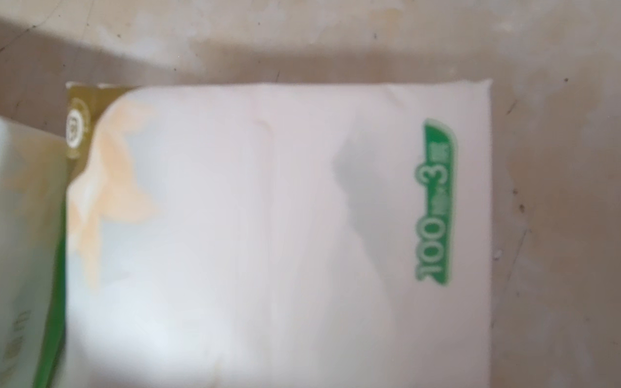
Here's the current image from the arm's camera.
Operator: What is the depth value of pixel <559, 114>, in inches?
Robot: 5.1 inches.
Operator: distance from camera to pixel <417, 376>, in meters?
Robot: 0.063 meters.
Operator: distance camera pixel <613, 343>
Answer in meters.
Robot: 0.128 meters.
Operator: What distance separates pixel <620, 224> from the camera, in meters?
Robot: 0.129 meters.
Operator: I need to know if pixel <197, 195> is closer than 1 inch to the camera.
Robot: No.
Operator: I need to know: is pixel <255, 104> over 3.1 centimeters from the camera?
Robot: Yes.
